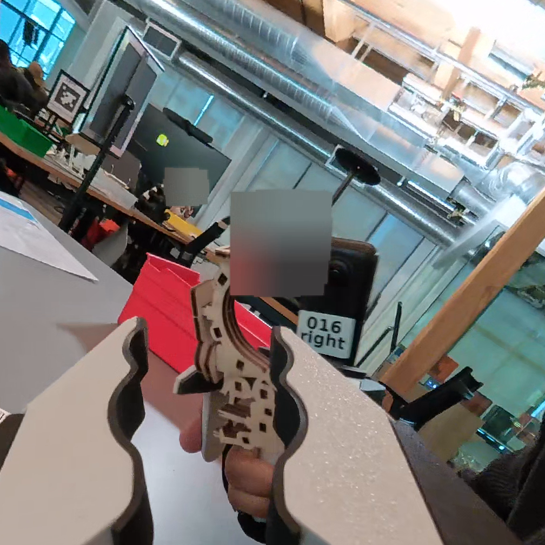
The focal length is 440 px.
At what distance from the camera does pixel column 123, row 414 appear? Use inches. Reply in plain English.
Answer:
Looking through the camera, pixel column 123, row 414 is about 3.5 inches away.
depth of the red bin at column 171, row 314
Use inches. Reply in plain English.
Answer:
The red bin at column 171, row 314 is at a depth of 21.6 inches.
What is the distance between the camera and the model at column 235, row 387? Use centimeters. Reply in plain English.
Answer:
The model at column 235, row 387 is at a depth of 16.9 centimeters.
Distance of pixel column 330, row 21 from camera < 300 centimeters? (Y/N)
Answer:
N
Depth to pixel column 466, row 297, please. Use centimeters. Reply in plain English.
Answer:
Measured from the camera, pixel column 466, row 297 is 291.8 centimeters away.
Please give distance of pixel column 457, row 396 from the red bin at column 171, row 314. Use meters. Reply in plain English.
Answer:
Taking depth into account, pixel column 457, row 396 and the red bin at column 171, row 314 are 1.903 meters apart.
